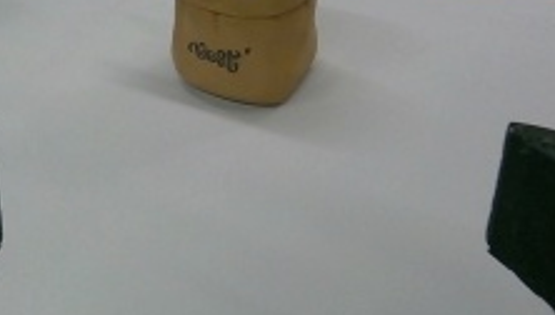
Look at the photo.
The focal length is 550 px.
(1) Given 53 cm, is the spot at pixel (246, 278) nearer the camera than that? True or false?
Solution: true
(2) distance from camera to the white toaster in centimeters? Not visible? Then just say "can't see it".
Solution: can't see it
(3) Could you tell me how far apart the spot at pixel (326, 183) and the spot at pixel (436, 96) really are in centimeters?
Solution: 9.2 cm
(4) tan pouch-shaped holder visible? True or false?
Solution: true
